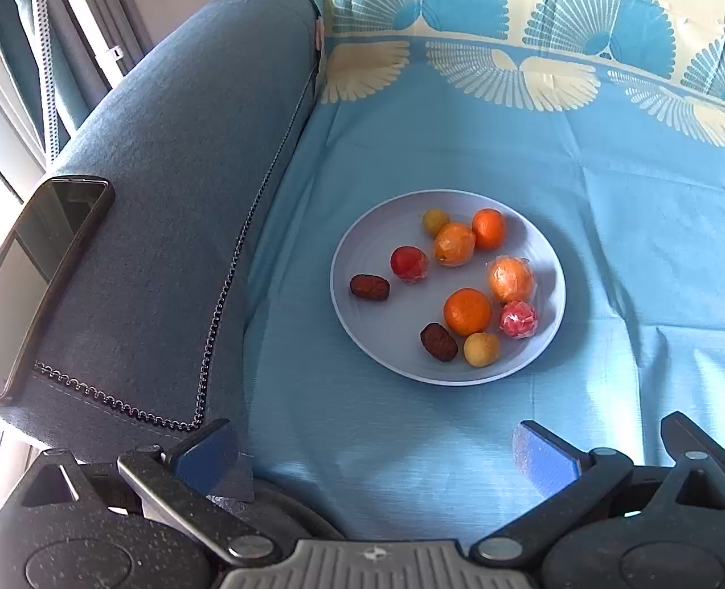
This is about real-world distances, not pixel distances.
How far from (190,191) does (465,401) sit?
0.857 feet

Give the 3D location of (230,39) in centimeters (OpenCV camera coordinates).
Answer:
(-14.7, -28.4, 39.4)

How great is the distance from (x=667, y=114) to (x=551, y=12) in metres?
0.23

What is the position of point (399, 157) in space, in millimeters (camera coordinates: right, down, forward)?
(40, -154, 458)

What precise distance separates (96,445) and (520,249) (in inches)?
14.08

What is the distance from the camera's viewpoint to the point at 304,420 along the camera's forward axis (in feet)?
0.97

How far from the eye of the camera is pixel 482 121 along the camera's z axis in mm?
486

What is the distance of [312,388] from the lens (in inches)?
12.17

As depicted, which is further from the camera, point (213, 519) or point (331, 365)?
point (331, 365)

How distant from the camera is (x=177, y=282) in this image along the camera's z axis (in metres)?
0.27

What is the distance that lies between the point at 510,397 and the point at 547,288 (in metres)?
0.10

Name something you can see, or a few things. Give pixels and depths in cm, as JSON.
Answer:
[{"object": "pale blue plate", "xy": [367, 333], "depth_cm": 32.5}, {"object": "phone", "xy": [27, 282], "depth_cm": 20.2}, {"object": "blue sofa armrest", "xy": [174, 180], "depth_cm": 28.9}]

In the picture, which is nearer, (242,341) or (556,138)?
(242,341)

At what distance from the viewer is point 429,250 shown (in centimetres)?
37.5

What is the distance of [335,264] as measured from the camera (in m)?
0.35

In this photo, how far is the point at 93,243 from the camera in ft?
0.75

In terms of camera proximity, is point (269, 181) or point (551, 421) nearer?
point (551, 421)

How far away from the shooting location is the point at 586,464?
0.09 metres
